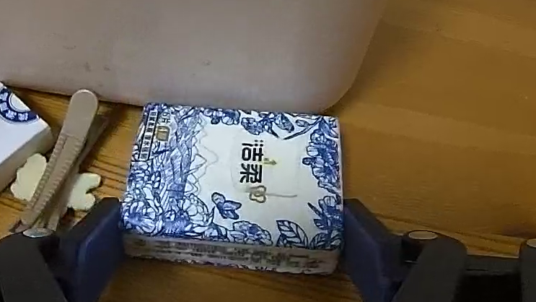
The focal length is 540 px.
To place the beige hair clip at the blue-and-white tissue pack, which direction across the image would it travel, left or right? right
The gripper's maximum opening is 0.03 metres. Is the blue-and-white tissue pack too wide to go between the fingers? yes
